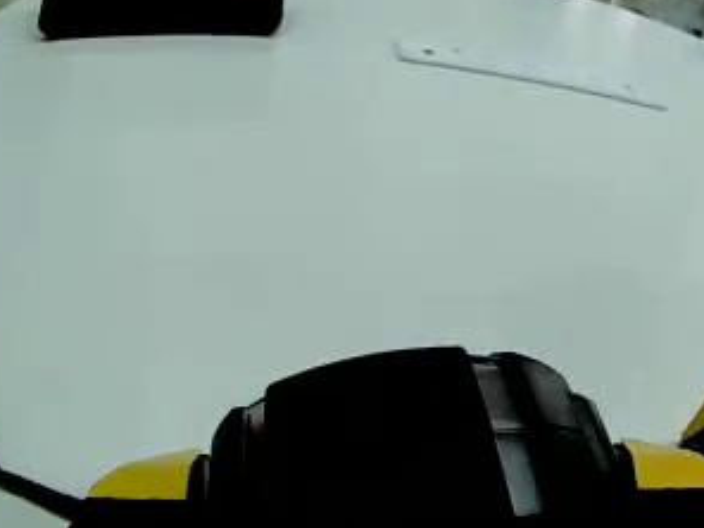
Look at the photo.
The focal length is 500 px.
Operator: I want to know how far the spot at (x=141, y=86) is from the camera.
1. 14.3 centimeters
2. 31.0 centimeters
Robot: 2.
Operator: How far is the spot at (x=460, y=8) from the tape measure at (x=407, y=519)?
1. 40.9 centimeters
2. 63.5 centimeters
Robot: 2.
Operator: Which is the more faraway one, the tape measure at (x=407, y=519) or the spot at (x=115, y=165)?
1. the tape measure at (x=407, y=519)
2. the spot at (x=115, y=165)
Robot: 2.
Operator: For this image, determine the depth of the spot at (x=503, y=8).
1. 121.3 centimeters
2. 239.3 centimeters
3. 61.5 centimeters
4. 31.2 centimeters
Robot: 3.
Operator: How far is the spot at (x=353, y=184) from me, looking through this camera?
1. 52.6 centimeters
2. 26.0 centimeters
Robot: 2.
Operator: Could you estimate how far the spot at (x=65, y=267) is from the camera?
1. 12.1 centimeters
2. 19.3 centimeters
3. 4.8 centimeters
4. 7.7 centimeters
Robot: 2.
